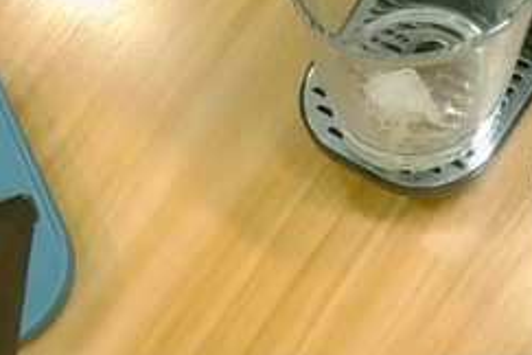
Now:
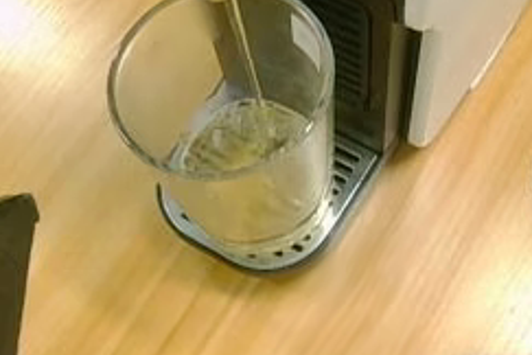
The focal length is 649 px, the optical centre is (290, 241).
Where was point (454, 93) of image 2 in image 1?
out of view
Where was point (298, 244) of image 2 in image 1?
[460, 160]
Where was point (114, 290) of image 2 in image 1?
[251, 210]
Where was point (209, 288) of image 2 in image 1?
[352, 209]
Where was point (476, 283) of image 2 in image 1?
out of view
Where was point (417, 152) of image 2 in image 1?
out of view
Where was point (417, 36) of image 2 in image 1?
out of view
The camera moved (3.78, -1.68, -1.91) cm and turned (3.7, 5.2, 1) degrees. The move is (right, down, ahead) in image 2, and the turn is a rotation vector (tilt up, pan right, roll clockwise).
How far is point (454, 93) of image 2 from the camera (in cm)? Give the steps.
In image 1: out of view, so can't triangulate
Depth by eye ≈ 28.7 cm
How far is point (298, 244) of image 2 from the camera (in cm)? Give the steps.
In image 1: (460, 160)
Lens distortion: small
With the camera's turn undone = (460, 160) rotated by (-3.7, -5.2, -1) degrees = (396, 201)
Disparity in x = 396 − 298 = 98 px
Pixels from centre = 396 − 290 = 106 px
Depth = (focal length × move right − pixels from centre × move ahead) / disparity = (649 × 3.78 − 106 × (-1.91)) / 98 = (2453.22 − (-202.46)) / 98 = 2655.68 / 98 = 27.1 cm
